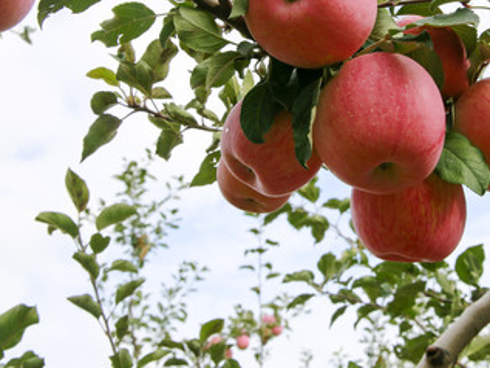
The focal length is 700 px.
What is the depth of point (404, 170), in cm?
43.7
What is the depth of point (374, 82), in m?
0.429
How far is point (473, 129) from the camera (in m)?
0.488
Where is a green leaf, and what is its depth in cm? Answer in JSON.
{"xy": [305, 119], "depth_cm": 43.4}
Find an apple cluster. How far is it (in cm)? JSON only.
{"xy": [377, 109], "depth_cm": 42.1}
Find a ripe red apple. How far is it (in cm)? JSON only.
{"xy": [381, 122], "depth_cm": 42.1}
